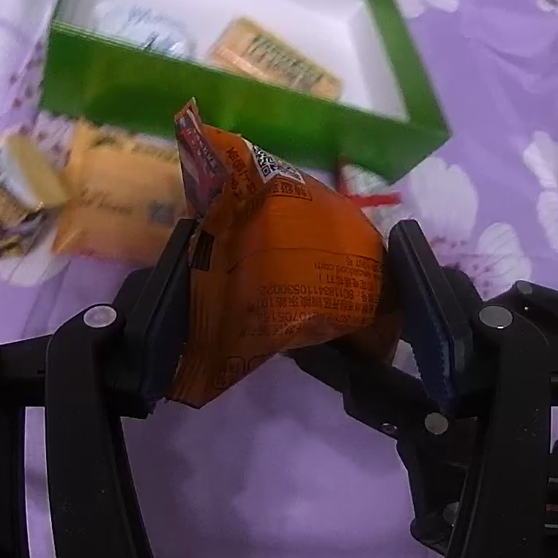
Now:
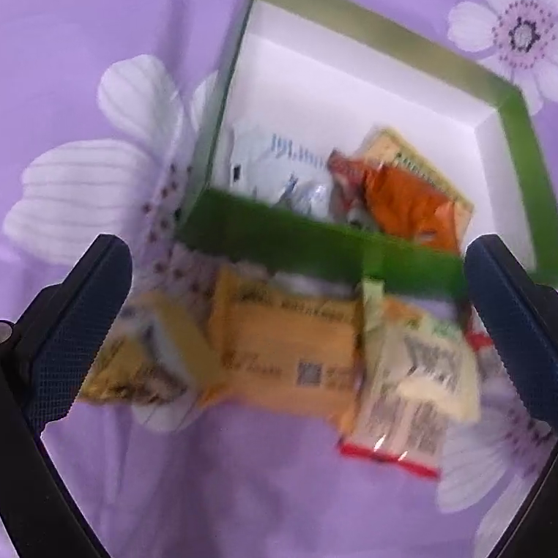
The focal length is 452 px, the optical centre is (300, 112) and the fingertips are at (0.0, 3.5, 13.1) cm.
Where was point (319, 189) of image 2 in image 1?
[179, 43]
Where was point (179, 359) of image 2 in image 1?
[23, 179]
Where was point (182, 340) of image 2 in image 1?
[30, 167]
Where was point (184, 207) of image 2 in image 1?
[46, 71]
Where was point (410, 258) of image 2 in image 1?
[271, 103]
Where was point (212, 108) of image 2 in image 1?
out of view
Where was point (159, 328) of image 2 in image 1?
[5, 152]
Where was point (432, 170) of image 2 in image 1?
[294, 52]
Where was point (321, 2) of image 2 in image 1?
out of view
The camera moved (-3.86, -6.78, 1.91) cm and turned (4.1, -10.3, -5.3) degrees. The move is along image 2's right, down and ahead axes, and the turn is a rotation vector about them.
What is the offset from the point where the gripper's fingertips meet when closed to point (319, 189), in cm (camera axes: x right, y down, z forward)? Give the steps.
In image 1: (179, 43)
Lens distortion: small
Without the rotation = (179, 43) rotated by (-4.1, 10.3, 5.3) degrees = (269, 71)
Disparity in y = 71 − 189 = -118 px
Pixels from centre = 71 − 112 = -41 px
Depth = (focal length × move down − pixels from centre × move ahead) / disparity = (452 × (-6.78) − (-41) × 1.91) / (-118) = (-3064.56 − (-78.31)) / (-118) = -2986.25 / (-118) = 25.3 cm
Right of the camera = (x − centre x) × depth / focal length = (319 − 300) × 25.3 / 452 = 1.1 cm
Down from the camera = (y − centre y) × depth / focal length = (189 − 112) × 25.3 / 452 = 4.3 cm
Offset = (right, down, depth) − fingertips = (1.1, 4.3, 25.3) − (0.0, 3.5, 13.1) = (1.1, 0.8, 12.2) cm
Is that point where the fingertips would close? no
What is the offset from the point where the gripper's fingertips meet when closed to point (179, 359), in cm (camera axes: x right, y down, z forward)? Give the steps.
In image 1: (23, 179)
Lens distortion: too large to triangulate
Depth ≈ 15.4 cm
Right of the camera ≈ -4.7 cm
Down from the camera ≈ 9.7 cm
Offset = (right, down, depth) − fingertips = (-4.7, 9.7, 15.4) − (0.0, 3.5, 13.1) = (-4.7, 6.2, 2.3) cm
Is that point where the fingertips would close? no
